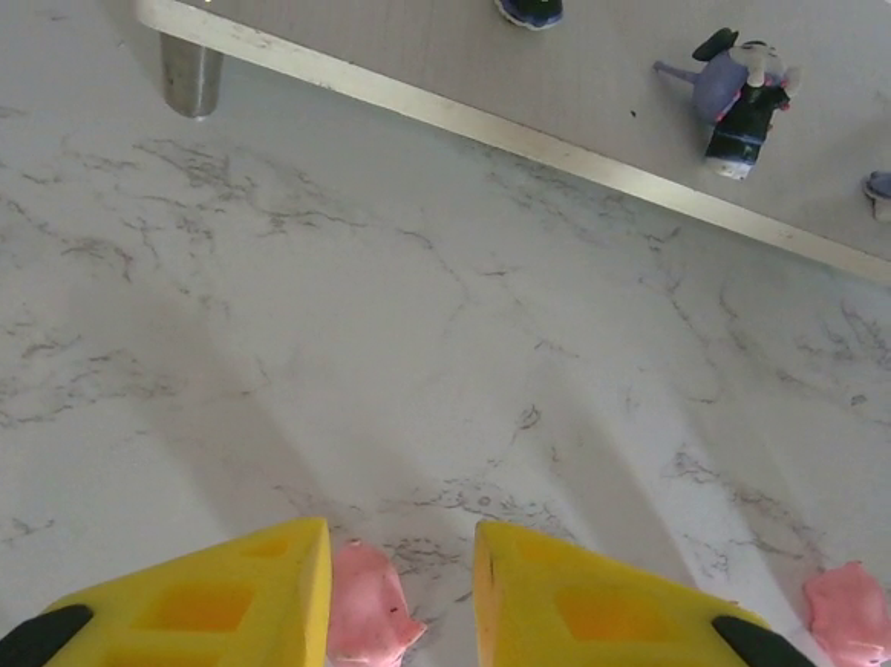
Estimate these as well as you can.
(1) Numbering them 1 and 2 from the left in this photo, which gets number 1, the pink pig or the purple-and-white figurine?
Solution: The pink pig.
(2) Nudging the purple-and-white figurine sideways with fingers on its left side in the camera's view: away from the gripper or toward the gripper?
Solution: Away from the gripper.
